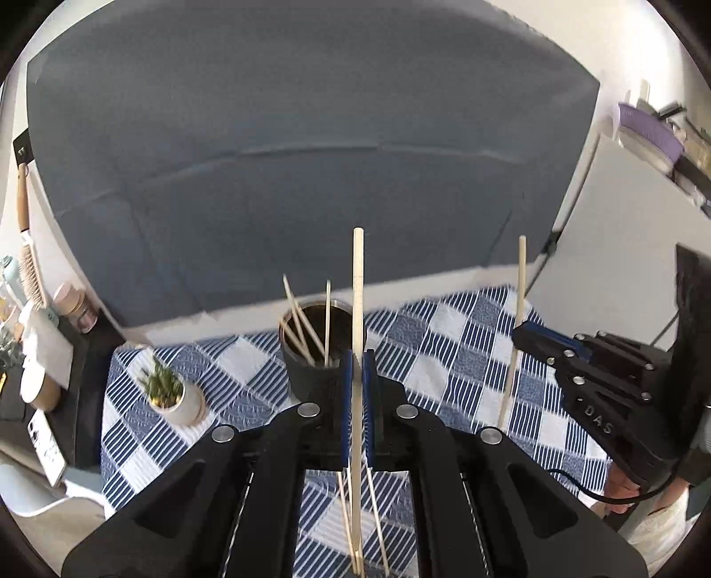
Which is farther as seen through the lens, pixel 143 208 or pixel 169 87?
pixel 143 208

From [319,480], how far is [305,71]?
0.56 meters

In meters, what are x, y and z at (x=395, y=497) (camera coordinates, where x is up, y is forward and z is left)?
(-0.301, 0.304, -0.062)

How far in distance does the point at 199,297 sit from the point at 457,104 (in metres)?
0.58

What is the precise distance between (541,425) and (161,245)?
0.76m

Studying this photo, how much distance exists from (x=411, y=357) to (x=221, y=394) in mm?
344

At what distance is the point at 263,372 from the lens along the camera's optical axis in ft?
1.44

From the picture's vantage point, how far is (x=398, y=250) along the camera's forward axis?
1.764 ft

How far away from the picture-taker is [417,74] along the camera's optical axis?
0.30 metres

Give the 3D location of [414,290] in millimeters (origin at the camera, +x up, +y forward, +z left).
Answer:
(-5, 614, -142)

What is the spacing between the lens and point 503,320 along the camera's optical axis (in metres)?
0.56

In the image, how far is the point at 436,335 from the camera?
523mm

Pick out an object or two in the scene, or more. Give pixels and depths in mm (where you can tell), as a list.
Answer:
- wooden chopstick (358, 285): 126 mm
- black cup (311, 356)

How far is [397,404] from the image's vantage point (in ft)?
0.27

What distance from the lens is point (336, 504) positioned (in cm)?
29.2

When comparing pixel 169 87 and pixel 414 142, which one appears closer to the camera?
pixel 169 87

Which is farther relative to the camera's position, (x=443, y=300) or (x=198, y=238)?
(x=443, y=300)

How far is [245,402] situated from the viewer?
0.39m
